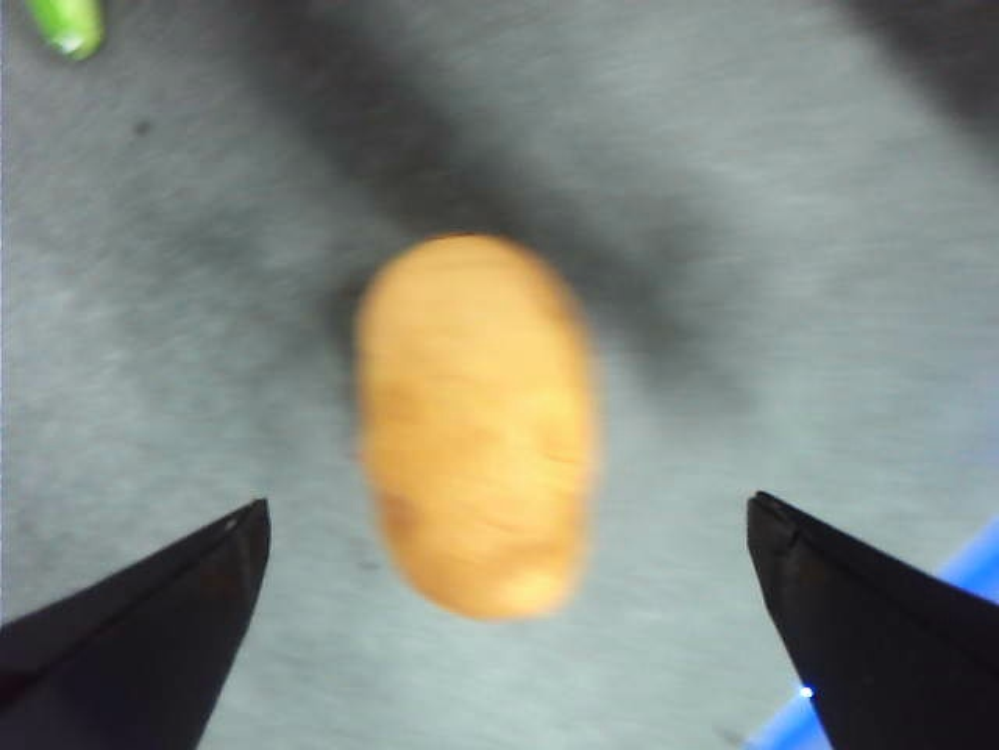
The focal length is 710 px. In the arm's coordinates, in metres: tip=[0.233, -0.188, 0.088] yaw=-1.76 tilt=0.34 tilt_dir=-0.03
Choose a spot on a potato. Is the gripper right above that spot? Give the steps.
Potato: at (476, 424)
Going straight down, the gripper lands at: (517, 495)
Error right in the image ≈ -0.009 m
Error up in the image ≈ 0.016 m
Image right, in the arm's axes = (cos(yaw), sin(yaw)) = (cos(-1.76), sin(-1.76)) = (-0.188, -0.982)
Image up, in the arm's axes = (-sin(yaw), cos(yaw)) = (0.982, -0.188)
Move = error right × image right + error up × image up = -0.009 × (-0.188, -0.982) + 0.016 × (0.982, -0.188) = (0.017, 0.006) m
Target = tip + move = (0.233, -0.188) + (0.017, 0.006) = (0.250, -0.182) m
Distance to move = √(0.017² + 0.006²) = 0.018 m
Lined up (within 0.02 m)? 0.018 < 0.02, so yes
